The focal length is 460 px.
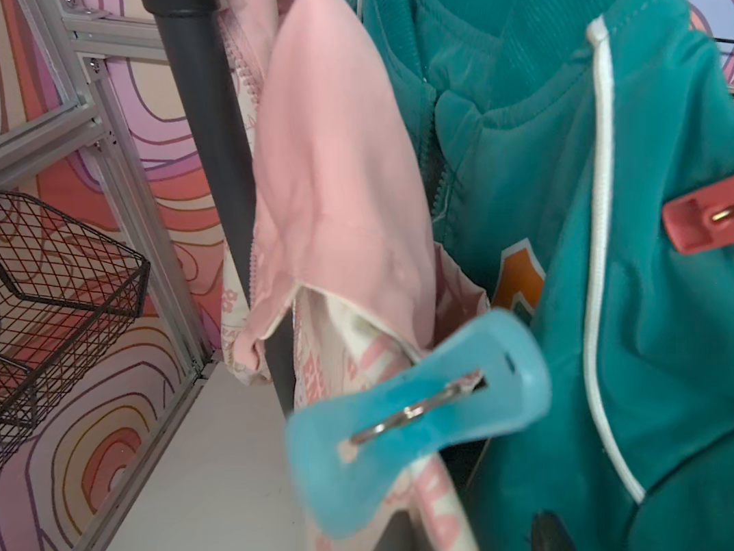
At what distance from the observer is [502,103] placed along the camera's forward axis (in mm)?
157

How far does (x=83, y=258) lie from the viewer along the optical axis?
62.1 centimetres

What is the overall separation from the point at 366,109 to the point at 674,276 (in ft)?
0.308

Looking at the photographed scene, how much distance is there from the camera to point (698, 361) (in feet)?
0.333

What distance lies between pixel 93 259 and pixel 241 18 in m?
0.517

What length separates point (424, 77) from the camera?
0.202 metres

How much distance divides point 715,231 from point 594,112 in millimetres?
45

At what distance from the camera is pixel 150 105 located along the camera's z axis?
0.608m

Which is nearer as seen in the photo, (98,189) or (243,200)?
(243,200)

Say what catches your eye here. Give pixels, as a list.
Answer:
- teal-blue clothespin (413, 419)

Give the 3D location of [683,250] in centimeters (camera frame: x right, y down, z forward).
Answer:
(7.6, -0.6, 9.7)

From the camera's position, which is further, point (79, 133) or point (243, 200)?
point (79, 133)

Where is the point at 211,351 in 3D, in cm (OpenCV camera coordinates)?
(-24.5, 11.8, 83.8)

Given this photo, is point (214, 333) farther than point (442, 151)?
Yes

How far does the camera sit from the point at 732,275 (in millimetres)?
93

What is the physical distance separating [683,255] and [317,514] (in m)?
0.100

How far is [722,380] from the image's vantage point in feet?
0.323

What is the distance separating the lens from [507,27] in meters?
0.145
